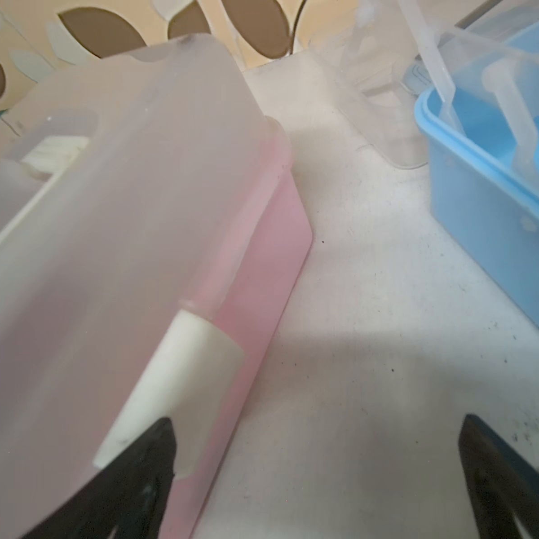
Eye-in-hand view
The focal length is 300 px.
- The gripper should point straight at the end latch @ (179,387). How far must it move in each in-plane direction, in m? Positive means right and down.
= [-0.044, -0.006]
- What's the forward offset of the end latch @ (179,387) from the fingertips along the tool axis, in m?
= 0.013
